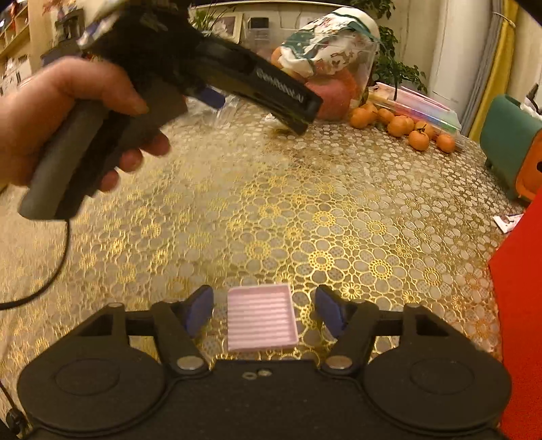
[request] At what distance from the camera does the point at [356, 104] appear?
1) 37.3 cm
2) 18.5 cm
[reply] 1)
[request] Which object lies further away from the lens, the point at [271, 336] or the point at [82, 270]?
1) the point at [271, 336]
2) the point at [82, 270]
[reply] 2)
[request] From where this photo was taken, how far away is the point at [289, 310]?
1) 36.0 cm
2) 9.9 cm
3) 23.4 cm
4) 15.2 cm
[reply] 4)
